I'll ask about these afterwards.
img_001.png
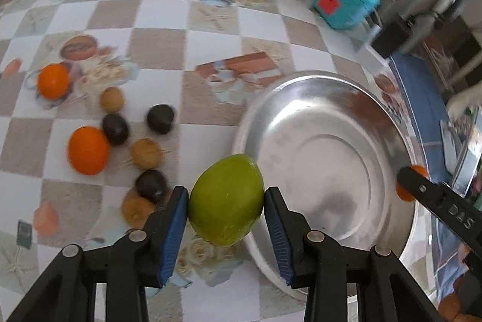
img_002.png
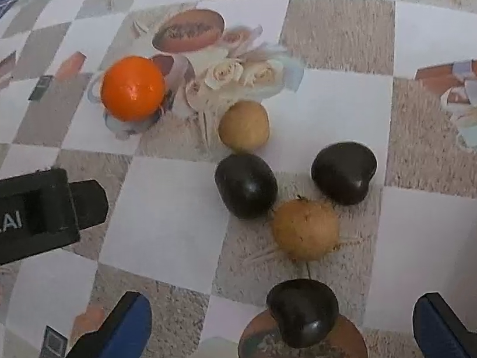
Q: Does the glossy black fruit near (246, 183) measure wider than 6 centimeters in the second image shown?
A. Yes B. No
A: B. No
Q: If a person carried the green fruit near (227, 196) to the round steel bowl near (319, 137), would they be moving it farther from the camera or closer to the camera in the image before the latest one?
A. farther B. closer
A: A. farther
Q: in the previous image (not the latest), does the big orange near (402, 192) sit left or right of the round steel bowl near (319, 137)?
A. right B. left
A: A. right
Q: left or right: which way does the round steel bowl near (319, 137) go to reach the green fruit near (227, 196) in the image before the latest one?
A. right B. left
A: B. left
